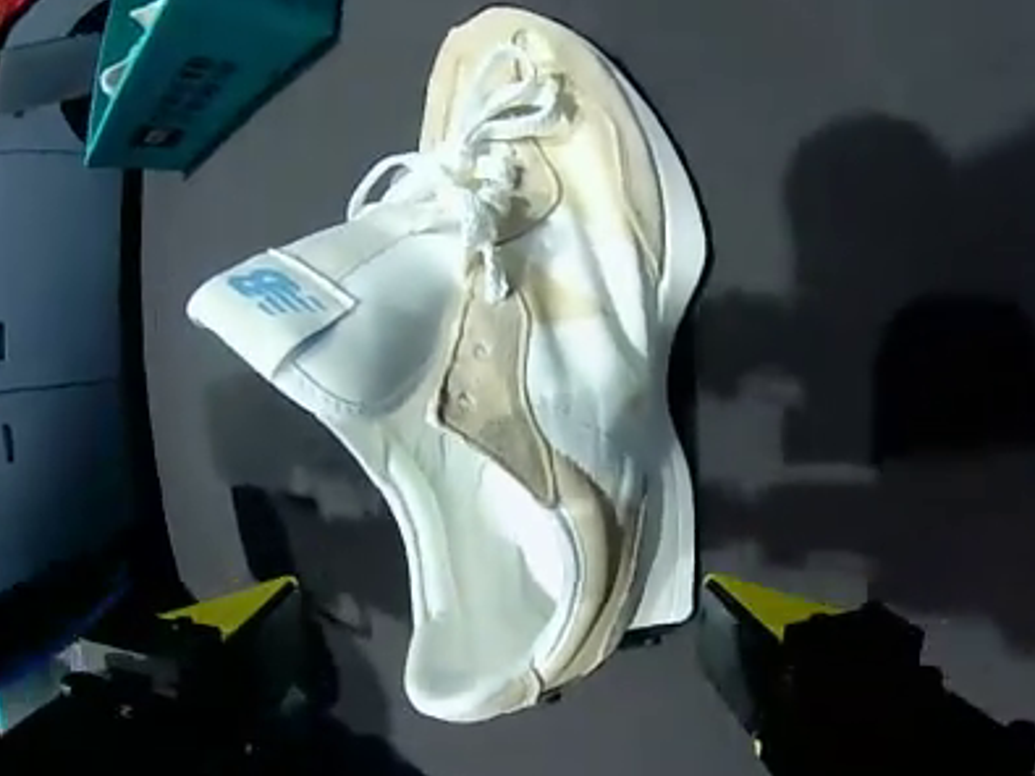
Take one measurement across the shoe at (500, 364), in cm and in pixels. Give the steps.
Actual size ~ 15.2 cm
Opposite edges: (352, 450), (706, 245)
Apparent size = sqrt((706 - 352)**2 + (450 - 245)**2) = 409 px
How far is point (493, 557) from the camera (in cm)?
20.1
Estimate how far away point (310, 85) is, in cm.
38.2
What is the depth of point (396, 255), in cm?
15.4
